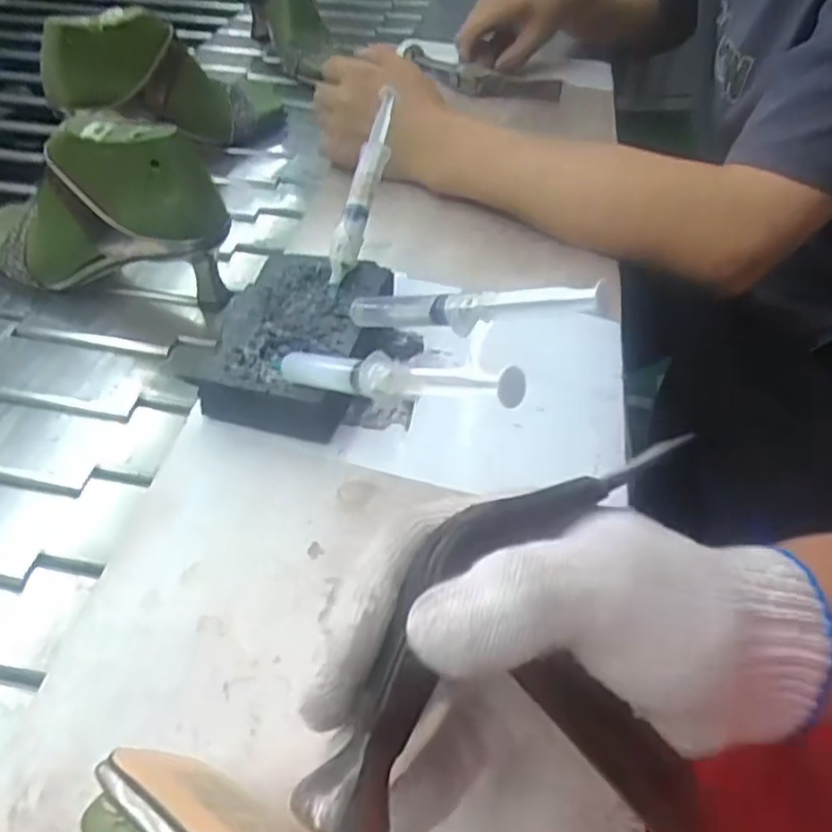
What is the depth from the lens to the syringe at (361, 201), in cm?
42.7
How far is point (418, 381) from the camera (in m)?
0.31
